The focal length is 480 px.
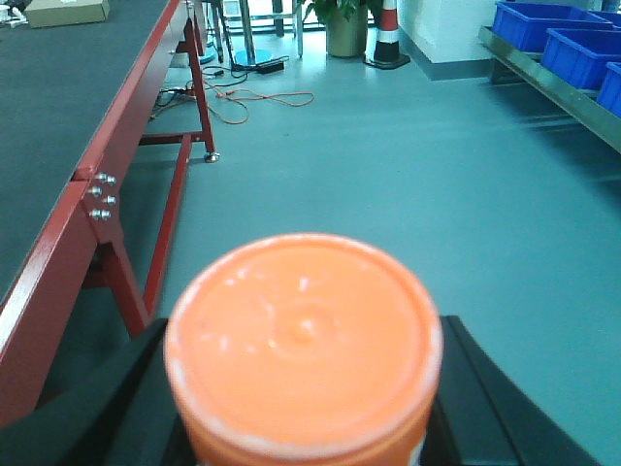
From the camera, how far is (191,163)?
2.140m

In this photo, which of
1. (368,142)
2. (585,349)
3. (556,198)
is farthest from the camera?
(368,142)

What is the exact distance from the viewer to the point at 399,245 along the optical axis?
5.614ft

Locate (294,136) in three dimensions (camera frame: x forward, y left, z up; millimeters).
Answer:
(2298, 21, 358)

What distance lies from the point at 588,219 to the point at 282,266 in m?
2.015

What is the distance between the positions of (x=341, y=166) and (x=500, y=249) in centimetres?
74.5

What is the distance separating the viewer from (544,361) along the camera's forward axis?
1344 mm

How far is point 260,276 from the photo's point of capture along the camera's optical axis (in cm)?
9.7

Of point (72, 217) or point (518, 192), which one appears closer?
point (72, 217)

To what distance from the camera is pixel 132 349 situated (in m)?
0.104

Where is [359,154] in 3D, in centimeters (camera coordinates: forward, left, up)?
(216.5, -27.6, 25.3)

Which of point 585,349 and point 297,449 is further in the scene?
point 585,349

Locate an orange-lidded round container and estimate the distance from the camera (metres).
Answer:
(303, 335), 0.087 metres

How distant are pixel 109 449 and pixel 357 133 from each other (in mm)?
2288

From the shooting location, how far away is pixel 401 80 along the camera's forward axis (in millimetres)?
2745

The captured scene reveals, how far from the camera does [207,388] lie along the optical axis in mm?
80

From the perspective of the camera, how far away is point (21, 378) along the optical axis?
536mm

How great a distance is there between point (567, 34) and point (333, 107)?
108.7 cm
